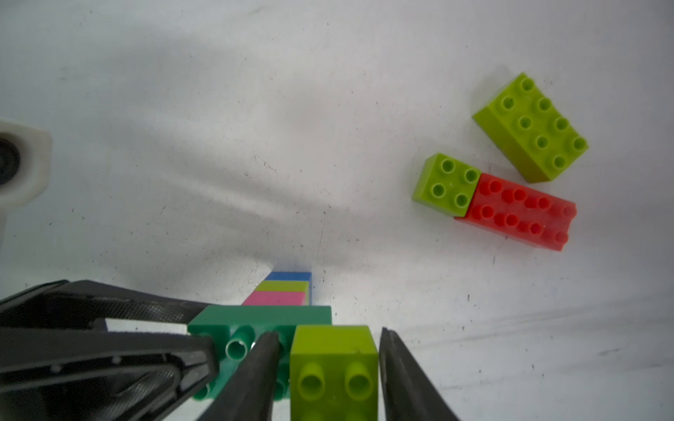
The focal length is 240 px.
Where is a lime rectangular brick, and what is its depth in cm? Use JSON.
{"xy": [532, 133], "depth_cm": 15.8}
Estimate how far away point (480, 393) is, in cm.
17.5
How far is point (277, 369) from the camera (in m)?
0.10
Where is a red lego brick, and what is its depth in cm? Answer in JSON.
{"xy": [509, 208], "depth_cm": 15.6}
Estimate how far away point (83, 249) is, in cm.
19.0
